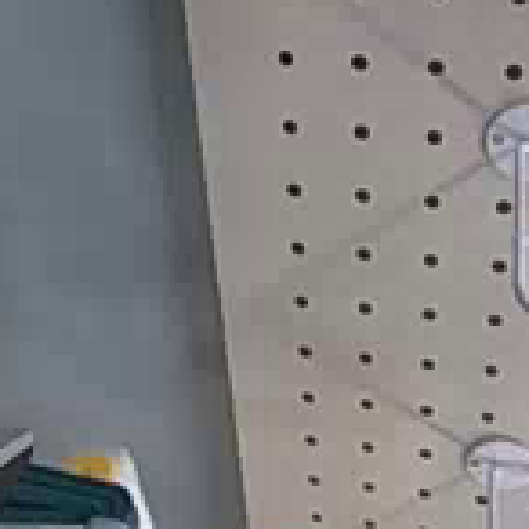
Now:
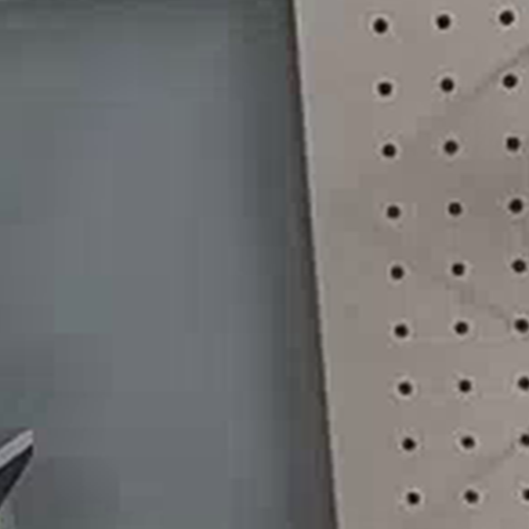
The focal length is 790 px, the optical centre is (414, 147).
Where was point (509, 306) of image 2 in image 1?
[421, 42]
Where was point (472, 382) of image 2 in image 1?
[371, 129]
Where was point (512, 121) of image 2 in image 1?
out of view
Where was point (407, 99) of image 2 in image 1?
out of view
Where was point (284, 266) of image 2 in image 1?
out of view
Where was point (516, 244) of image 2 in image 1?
out of view
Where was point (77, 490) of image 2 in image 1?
out of view
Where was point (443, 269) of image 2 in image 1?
out of view
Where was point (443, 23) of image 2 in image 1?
out of view
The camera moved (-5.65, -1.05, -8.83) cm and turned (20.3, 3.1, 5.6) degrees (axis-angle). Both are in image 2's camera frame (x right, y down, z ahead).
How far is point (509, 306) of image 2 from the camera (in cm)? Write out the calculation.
Same point in image 1: (421, 42)
Lens distortion: small
Corrected for the turn = (421, 42) rotated by (-20.3, -3.1, -5.6) degrees = (381, 327)
Disparity in x = 381 - 509 = -128 px
Pixels from centre = 381 - 414 = -33 px
Depth = (focal length * move right - pixels from centre * move ahead) / disparity = (790 * (-5.65) - (-33) * (-8.83)) / (-128) = (-4463.5 - 291.39) / (-128) = -4754.89 / (-128) = 37.1 cm
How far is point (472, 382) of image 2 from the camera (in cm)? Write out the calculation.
Same point in image 1: (371, 129)
Lens distortion: small
Corrected for the turn = (371, 129) rotated by (-20.3, -3.1, -5.6) degrees = (337, 426)
Disparity in x = 337 - 472 = -135 px
Pixels from centre = 337 - 414 = -77 px
Depth = (focal length * move right - pixels from centre * move ahead) / disparity = (790 * (-5.65) - (-77) * (-8.83)) / (-135) = (-4463.5 - 679.91) / (-135) = -5143.41 / (-135) = 38.1 cm
